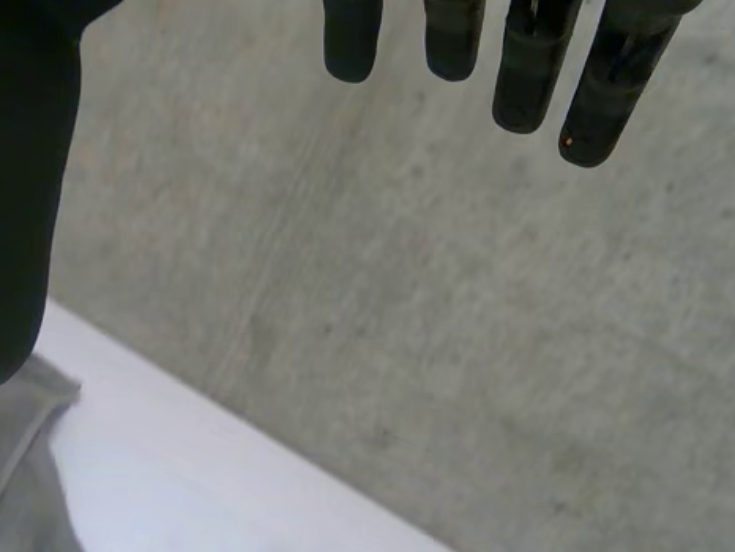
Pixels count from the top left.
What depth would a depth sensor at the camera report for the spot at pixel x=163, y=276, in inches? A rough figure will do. It's 30 inches away.
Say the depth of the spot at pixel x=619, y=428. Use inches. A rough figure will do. 26 inches.
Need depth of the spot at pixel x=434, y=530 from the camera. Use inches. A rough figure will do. It's about 27 inches away.
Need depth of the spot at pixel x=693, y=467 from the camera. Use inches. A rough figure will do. I'd say 25 inches.
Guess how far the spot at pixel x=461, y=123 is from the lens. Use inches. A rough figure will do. 26 inches, roughly.
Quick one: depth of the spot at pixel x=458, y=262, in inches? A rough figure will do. It's roughly 27 inches from the lens.
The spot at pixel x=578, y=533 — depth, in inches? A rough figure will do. The camera is 26 inches from the spot at pixel x=578, y=533.
